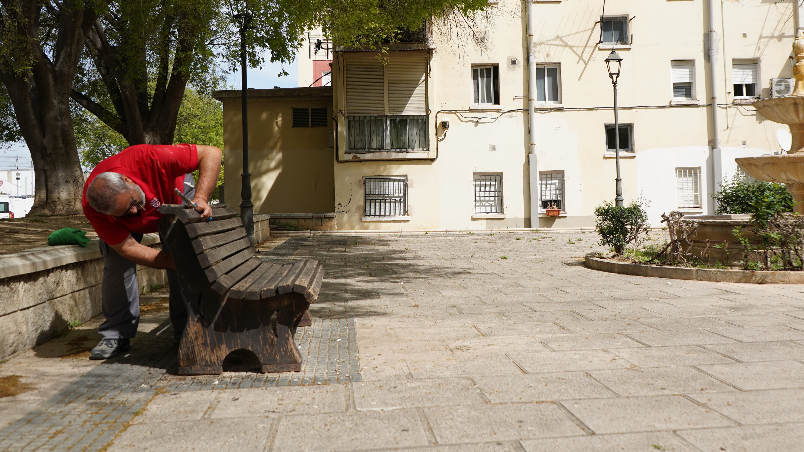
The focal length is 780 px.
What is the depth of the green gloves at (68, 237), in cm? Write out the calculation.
Edges: (47, 238), (90, 240)
Real size ≈ 37.7 cm
Size in the image = sqrt((90 - 47)^2 + (240 - 238)^2) = 43 px
Distance from the camera = focal length * real size / size in the image = 780 * 37.7 / 43 = 683.9 cm
